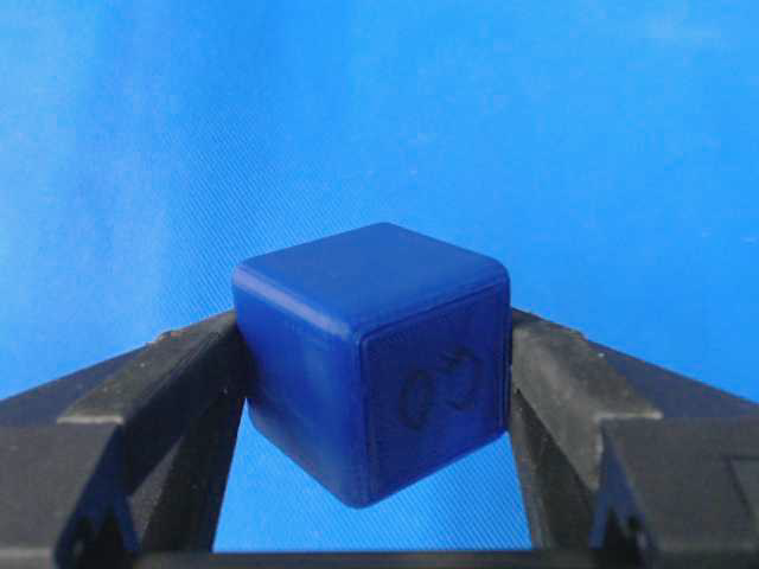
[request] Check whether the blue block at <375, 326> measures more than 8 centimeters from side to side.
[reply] no
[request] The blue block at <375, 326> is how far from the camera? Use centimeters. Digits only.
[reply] 12.1
